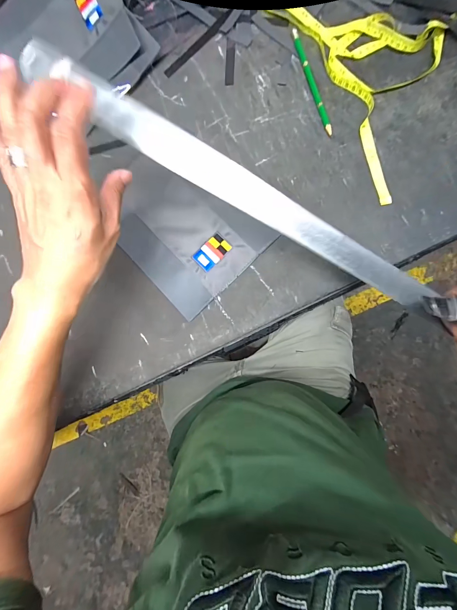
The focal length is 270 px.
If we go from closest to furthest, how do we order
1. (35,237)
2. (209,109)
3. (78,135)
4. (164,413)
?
(78,135), (35,237), (209,109), (164,413)

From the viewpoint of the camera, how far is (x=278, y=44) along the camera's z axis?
1.282ft

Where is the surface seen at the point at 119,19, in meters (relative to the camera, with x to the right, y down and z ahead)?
(-0.150, -0.394, 0.374)

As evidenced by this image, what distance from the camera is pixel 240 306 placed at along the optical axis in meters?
0.36

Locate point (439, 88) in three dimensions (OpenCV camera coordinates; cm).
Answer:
(28.0, -28.6, 35.8)

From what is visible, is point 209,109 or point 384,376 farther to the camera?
point 384,376

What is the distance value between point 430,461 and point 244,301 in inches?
50.07

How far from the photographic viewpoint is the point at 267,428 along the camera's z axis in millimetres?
333

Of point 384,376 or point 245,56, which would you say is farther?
point 384,376

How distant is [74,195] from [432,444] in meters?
1.47

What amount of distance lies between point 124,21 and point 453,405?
155.9 centimetres

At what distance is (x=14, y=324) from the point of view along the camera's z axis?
24.4 cm

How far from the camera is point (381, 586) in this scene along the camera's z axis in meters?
0.18

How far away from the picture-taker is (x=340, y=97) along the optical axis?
1.220 ft

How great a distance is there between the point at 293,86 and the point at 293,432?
46.2 centimetres

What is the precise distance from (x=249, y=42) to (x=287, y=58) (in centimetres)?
6.3

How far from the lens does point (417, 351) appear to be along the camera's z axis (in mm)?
1130

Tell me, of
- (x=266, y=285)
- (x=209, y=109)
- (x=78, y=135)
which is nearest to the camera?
(x=78, y=135)

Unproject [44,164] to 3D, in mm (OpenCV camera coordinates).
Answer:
(-140, -107, 206)

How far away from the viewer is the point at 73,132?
196 millimetres

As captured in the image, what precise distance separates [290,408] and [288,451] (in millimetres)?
61

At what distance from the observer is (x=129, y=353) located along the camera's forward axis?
1.207ft

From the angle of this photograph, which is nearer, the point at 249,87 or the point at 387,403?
the point at 249,87
